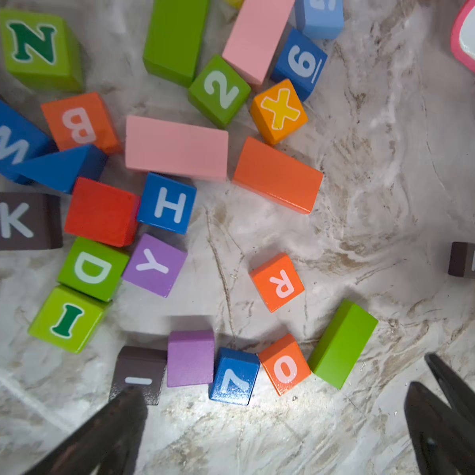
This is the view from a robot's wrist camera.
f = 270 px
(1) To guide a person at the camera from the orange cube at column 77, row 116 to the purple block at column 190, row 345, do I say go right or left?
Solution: right
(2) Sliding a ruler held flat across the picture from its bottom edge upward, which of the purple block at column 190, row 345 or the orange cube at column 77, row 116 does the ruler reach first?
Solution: the purple block
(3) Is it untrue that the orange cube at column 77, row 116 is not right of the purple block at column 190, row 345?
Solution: no
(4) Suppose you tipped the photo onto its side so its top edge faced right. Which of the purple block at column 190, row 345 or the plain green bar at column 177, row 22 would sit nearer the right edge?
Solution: the plain green bar
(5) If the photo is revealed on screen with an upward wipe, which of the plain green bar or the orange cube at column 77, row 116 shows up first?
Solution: the orange cube
